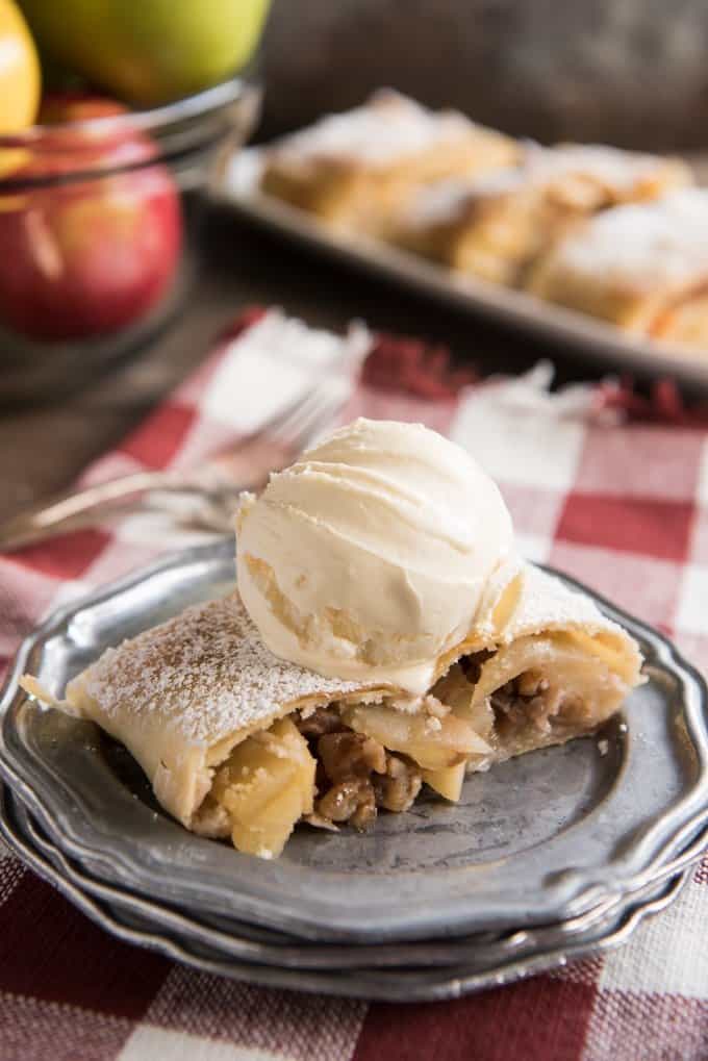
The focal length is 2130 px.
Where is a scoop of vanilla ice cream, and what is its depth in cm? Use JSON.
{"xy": [371, 553], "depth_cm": 45.6}
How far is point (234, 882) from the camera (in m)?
0.417
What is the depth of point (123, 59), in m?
0.667
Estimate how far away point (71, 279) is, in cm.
68.2
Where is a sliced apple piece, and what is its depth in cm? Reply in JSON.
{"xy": [418, 734], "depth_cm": 46.2}
